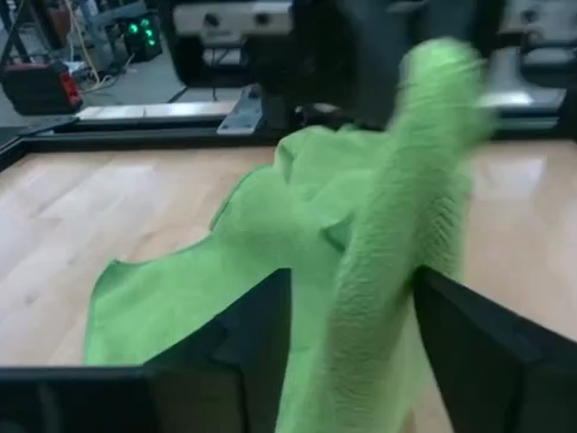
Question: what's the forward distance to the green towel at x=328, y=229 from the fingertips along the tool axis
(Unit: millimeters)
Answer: approximately 204mm

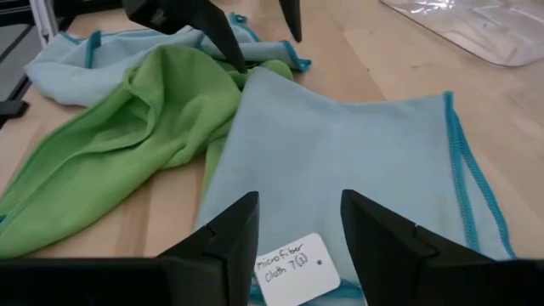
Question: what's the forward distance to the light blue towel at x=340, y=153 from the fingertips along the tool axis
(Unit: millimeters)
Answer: approximately 130mm

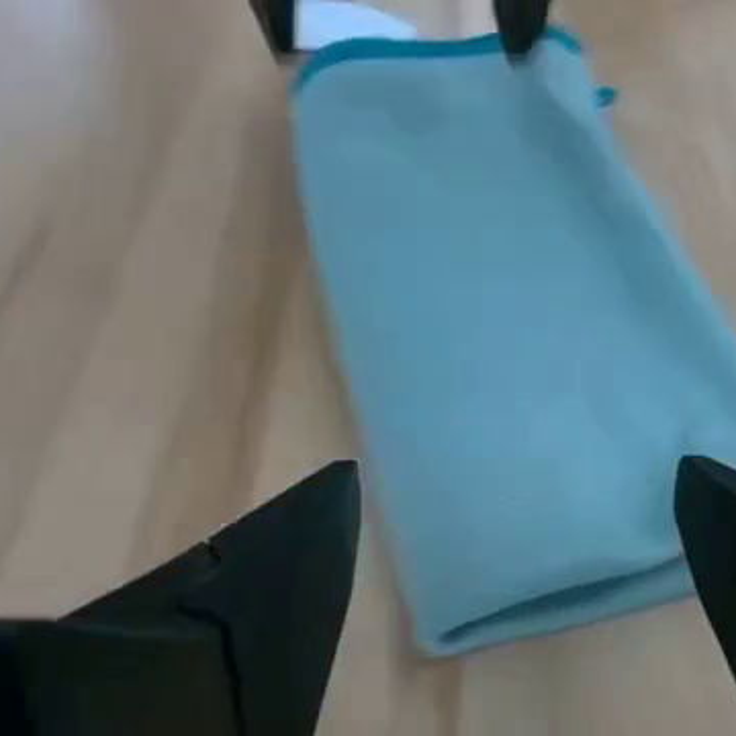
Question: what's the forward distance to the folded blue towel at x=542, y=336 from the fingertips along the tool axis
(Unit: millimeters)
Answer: approximately 76mm

